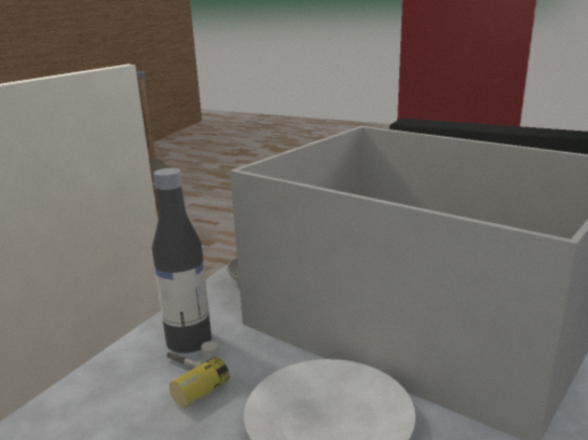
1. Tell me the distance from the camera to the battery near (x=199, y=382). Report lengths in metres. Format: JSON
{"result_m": 0.616}
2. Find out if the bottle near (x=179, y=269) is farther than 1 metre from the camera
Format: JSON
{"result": false}
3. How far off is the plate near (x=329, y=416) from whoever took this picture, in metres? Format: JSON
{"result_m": 0.590}
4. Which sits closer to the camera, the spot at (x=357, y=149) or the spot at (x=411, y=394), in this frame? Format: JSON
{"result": "spot at (x=411, y=394)"}
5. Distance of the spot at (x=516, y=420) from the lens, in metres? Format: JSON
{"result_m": 0.550}
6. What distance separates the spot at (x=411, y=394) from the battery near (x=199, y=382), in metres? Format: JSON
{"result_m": 0.238}
